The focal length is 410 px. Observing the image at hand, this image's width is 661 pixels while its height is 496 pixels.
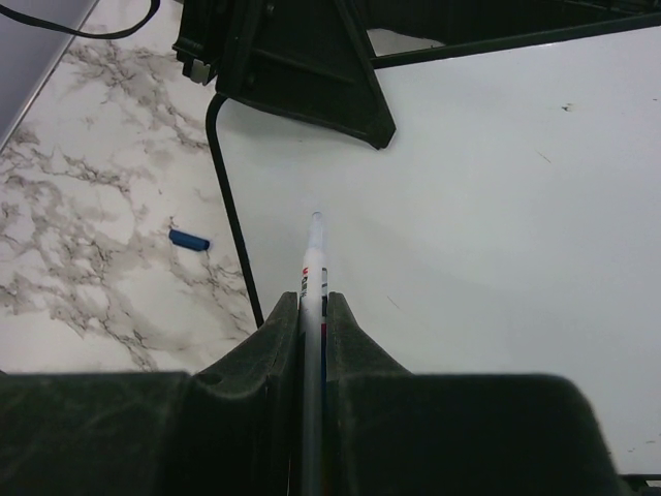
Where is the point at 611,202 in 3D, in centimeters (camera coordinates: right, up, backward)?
(14.7, 2.5, -21.1)

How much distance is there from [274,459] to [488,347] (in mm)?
224

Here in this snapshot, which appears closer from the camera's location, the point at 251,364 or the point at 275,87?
the point at 251,364

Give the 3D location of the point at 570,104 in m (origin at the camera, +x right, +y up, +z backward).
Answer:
(0.114, 0.070, -0.193)

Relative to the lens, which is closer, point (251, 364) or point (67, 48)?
point (251, 364)

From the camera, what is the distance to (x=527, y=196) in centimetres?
21.3

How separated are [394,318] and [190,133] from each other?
318mm

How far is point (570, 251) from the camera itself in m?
0.223

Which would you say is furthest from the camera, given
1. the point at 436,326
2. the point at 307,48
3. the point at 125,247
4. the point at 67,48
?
the point at 67,48

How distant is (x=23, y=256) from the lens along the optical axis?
1.448ft

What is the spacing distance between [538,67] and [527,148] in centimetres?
3.7

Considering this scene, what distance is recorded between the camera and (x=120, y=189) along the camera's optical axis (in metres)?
0.439

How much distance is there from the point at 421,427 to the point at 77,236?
1.621 feet

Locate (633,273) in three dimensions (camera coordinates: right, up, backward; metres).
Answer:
(0.169, -0.013, -0.226)

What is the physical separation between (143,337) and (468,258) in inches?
12.74

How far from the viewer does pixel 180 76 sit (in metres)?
0.459

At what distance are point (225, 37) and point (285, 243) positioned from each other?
0.111 m

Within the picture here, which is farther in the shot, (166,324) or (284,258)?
(166,324)

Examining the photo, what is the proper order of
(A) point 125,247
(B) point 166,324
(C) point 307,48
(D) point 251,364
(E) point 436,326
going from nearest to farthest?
(D) point 251,364, (C) point 307,48, (E) point 436,326, (B) point 166,324, (A) point 125,247

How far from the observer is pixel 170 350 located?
39.0 centimetres

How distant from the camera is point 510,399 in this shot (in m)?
0.034

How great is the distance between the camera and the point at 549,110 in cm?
19.5

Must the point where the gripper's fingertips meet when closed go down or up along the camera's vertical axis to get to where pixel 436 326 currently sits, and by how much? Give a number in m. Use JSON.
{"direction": "down", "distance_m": 0.027}

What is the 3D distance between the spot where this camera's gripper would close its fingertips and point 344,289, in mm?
99

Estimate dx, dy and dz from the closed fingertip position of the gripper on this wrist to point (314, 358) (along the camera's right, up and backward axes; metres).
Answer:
(0.001, -0.007, 0.048)

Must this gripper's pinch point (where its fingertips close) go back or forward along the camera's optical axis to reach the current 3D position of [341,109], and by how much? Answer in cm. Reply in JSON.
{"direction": "forward", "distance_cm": 4.3}

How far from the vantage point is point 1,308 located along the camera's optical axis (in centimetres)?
43.2
